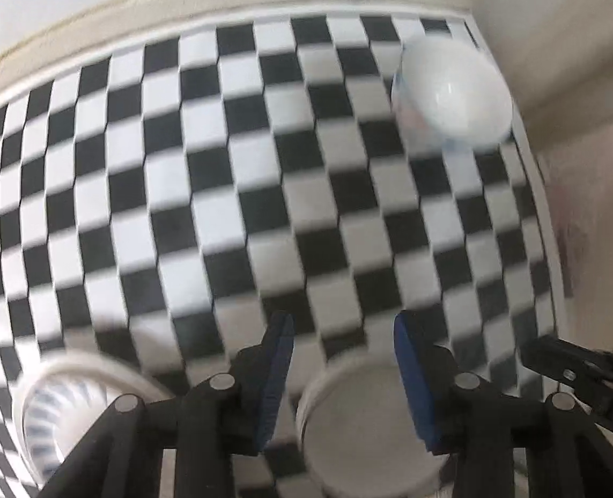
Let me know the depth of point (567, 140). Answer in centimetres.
35.3 cm
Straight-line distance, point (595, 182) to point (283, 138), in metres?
0.444 m
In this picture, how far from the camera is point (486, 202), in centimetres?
32.6 cm
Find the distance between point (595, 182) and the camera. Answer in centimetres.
33.6 cm
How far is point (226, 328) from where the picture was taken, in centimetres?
28.0 cm
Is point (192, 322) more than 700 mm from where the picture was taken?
Nope
